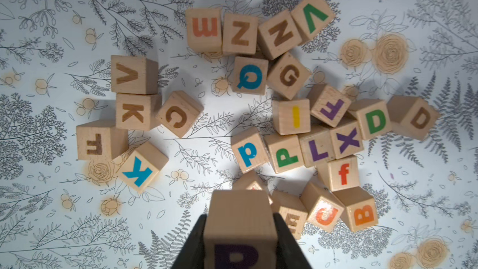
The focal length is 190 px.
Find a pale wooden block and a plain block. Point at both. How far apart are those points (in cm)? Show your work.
Pale wooden block: at (102, 140), depth: about 17.1 cm
Plain block: at (138, 107), depth: about 16.9 cm
Gap in the image plane: about 4.3 cm
Depth gap = 17.1 - 16.9 = 0.2 cm
Total distance = sqrt(gap in the image plane^2 + depth gap^2) = sqrt(4.3^2 + 0.2^2) = 4.3 cm
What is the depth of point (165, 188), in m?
0.21
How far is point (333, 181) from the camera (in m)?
0.19
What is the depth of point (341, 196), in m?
0.21
